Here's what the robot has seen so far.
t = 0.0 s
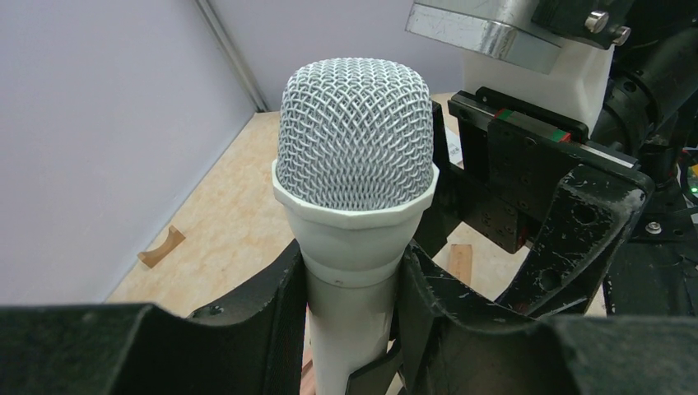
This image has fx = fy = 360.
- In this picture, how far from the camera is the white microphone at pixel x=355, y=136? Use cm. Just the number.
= 8.5
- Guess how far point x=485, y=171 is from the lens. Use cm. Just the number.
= 18.5
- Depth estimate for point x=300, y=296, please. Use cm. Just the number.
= 10.1
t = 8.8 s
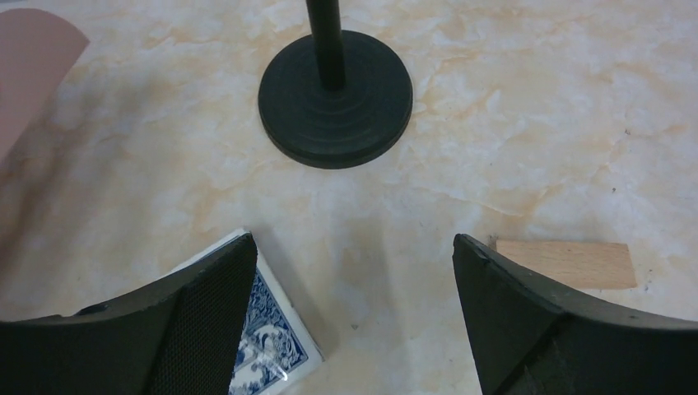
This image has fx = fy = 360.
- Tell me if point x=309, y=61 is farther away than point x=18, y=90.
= Yes.
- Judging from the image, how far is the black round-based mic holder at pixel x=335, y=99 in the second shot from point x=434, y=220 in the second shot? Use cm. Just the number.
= 10.4
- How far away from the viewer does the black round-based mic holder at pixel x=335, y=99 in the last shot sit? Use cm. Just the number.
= 24.0
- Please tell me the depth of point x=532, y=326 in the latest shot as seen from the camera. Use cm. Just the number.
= 8.3
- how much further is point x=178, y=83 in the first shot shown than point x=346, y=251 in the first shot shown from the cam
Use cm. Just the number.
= 64.2
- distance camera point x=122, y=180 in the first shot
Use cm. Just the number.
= 64.2
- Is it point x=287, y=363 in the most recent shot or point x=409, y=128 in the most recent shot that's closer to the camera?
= point x=287, y=363 in the most recent shot
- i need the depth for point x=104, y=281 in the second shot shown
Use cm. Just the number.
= 21.9
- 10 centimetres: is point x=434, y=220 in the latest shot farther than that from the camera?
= Yes.
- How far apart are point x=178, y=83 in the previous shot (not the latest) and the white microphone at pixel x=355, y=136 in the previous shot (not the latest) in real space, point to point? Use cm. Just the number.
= 78.3
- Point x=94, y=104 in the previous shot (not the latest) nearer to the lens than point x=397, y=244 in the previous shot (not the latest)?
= No.
